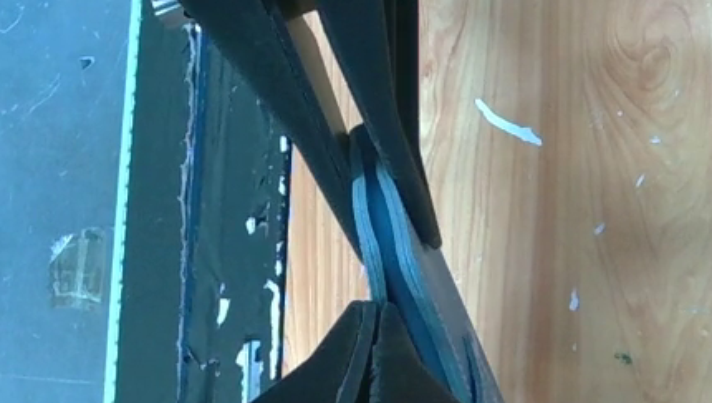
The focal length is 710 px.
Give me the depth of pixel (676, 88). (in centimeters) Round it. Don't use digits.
Twenty-three centimetres
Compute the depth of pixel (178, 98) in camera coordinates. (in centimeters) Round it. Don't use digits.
Thirty-nine centimetres
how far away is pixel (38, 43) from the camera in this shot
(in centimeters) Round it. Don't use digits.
Forty-nine centimetres
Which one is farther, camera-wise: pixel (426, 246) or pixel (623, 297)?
Pixel (623, 297)
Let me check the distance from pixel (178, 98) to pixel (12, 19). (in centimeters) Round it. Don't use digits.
Twenty-one centimetres
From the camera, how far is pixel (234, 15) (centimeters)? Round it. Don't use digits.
Fifteen centimetres
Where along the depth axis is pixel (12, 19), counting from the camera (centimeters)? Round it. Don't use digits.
Fifty-two centimetres
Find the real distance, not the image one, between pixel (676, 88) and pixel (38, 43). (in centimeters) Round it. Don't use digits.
Forty-two centimetres
